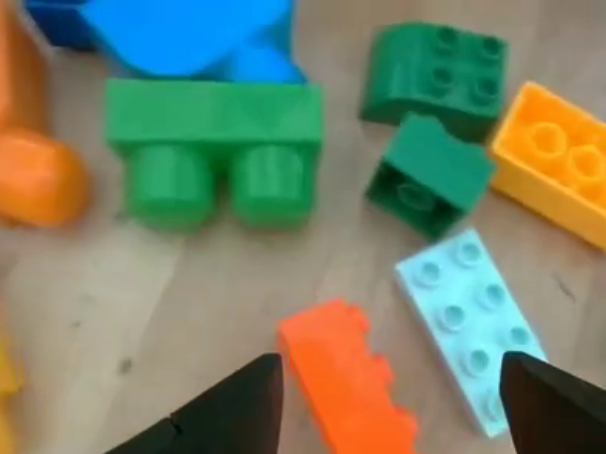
Input: In a mirrored copy of this image, which would be further right, the orange brick located at [357, 416] or the pale mint brick located at [477, 325]?
Output: the orange brick
Input: Which horizontal direction in the image must a gripper holding the pale mint brick located at [477, 325] go to deliver it to the orange brick located at [357, 416], left or right?
Output: left
